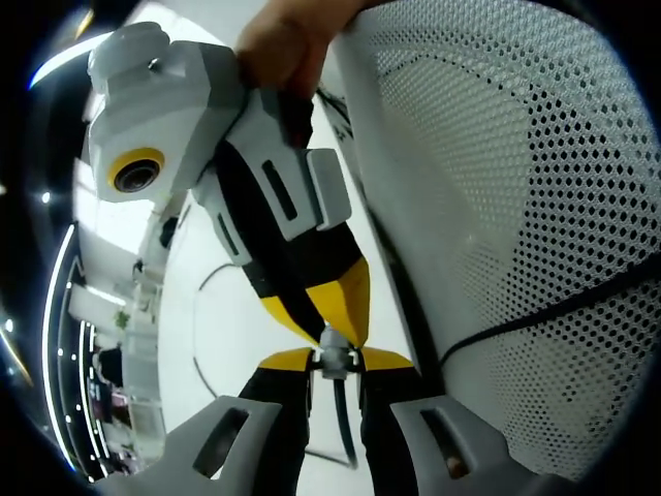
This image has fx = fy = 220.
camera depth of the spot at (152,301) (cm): 198.5
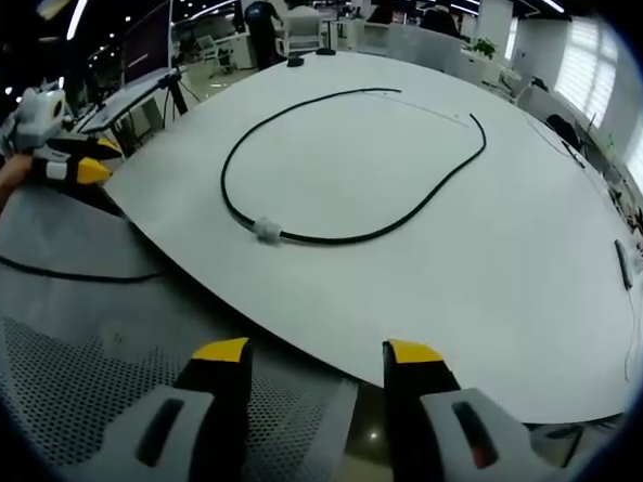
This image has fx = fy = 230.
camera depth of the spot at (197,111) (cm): 50.6
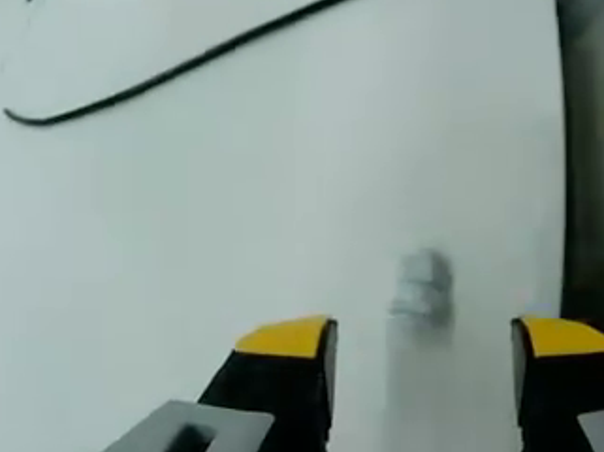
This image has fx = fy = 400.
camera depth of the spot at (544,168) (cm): 15.9
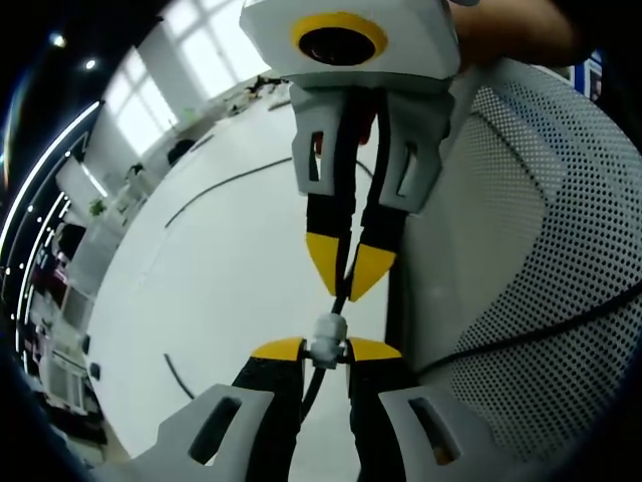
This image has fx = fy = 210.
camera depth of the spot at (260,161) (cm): 53.2
